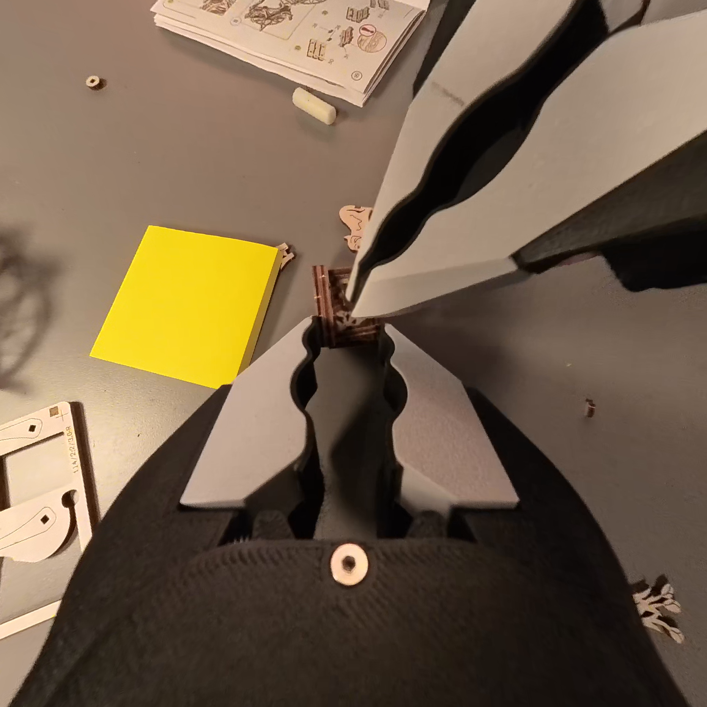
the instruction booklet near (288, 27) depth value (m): 0.20
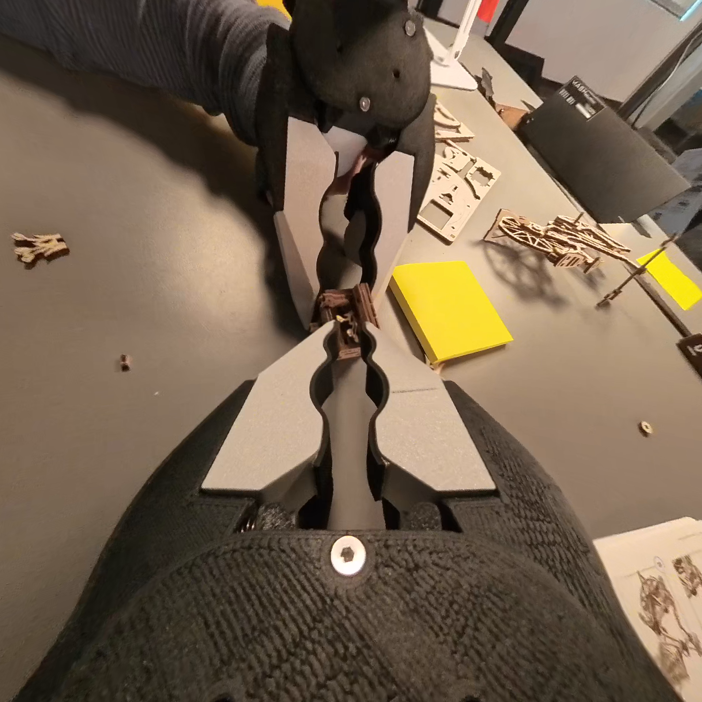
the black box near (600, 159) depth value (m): 0.44
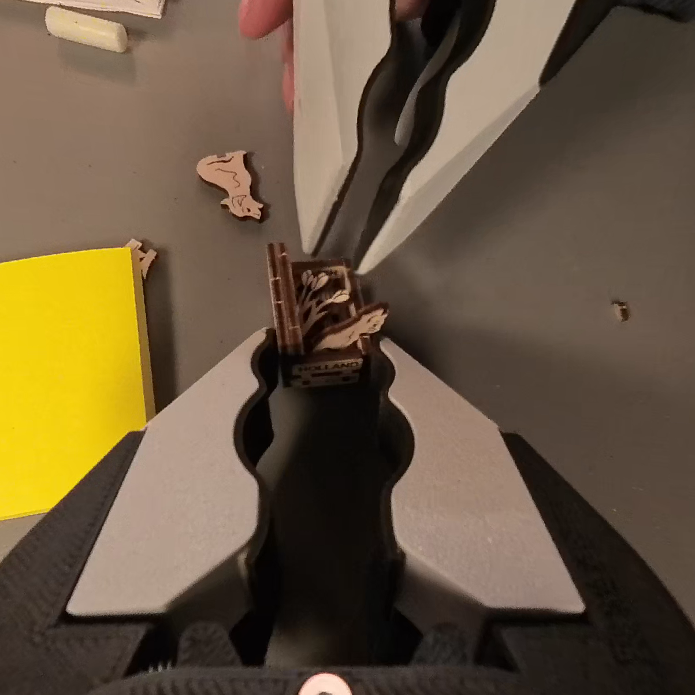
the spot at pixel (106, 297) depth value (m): 0.14
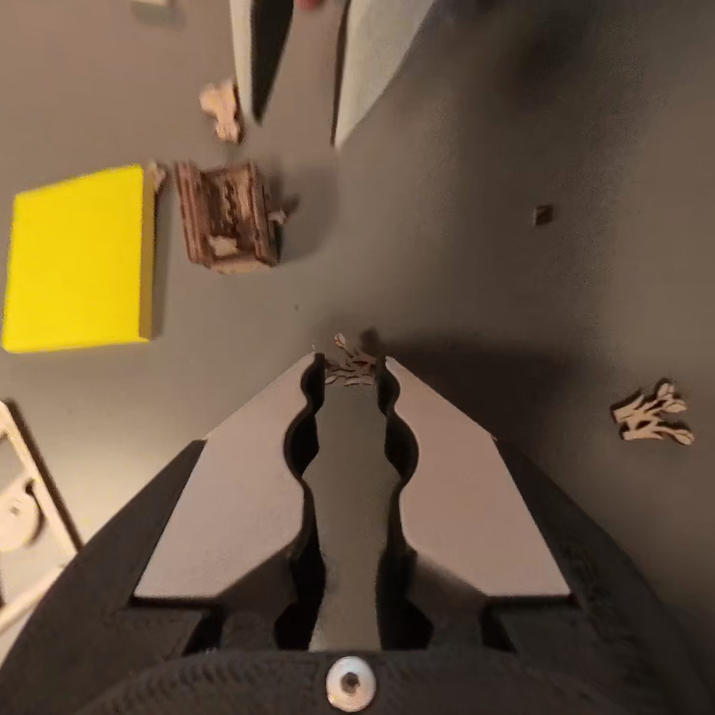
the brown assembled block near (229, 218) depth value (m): 0.17
